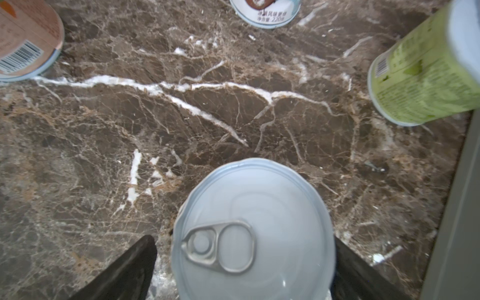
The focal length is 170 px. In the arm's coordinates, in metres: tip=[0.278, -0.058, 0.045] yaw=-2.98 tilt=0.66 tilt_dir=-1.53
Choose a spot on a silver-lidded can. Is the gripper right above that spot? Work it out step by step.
Silver-lidded can: at (254, 244)
Going straight down, the gripper lands at: (236, 247)
Error right in the picture ≈ 0.006 m
Error up in the picture ≈ 0.007 m
Picture right, in the arm's axes = (cos(yaw), sin(yaw)) = (cos(-2.98), sin(-2.98)) = (-0.987, -0.161)
Picture up, in the arm's axes = (-sin(yaw), cos(yaw)) = (0.161, -0.987)
Move = error right × picture right + error up × picture up = 0.006 × (-0.987, -0.161) + 0.007 × (0.161, -0.987) = (-0.005, -0.008) m
New position = tip + move = (0.278, -0.058) + (-0.005, -0.008) = (0.273, -0.066) m
Distance to move = √((-0.005)² + (-0.008)²) = 0.009 m
Lined up (within 0.02 m)? 0.009 < 0.02, so yes
